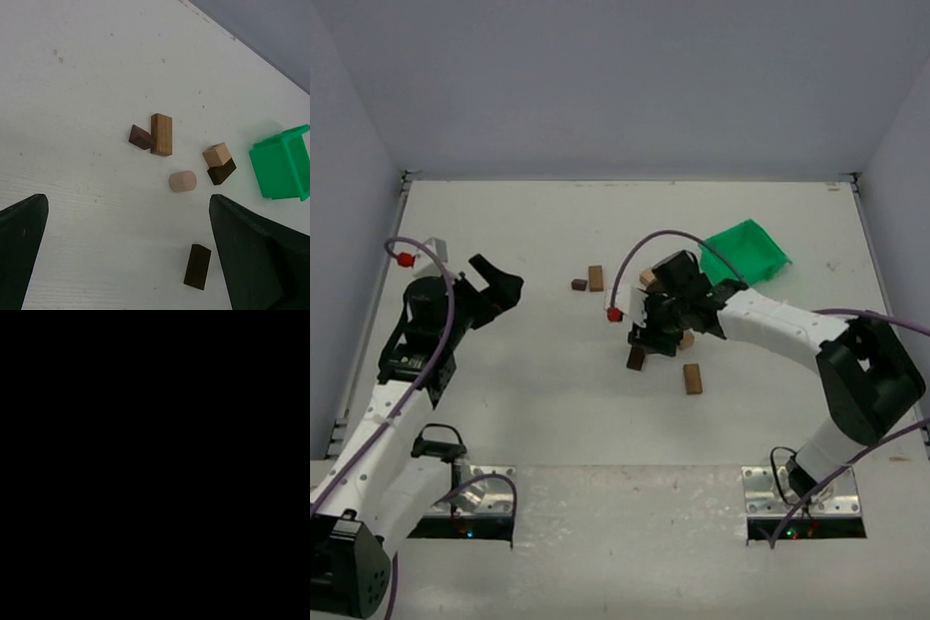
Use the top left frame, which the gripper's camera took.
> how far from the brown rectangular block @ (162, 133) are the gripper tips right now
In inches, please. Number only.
10.2
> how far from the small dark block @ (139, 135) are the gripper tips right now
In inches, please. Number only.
8.9
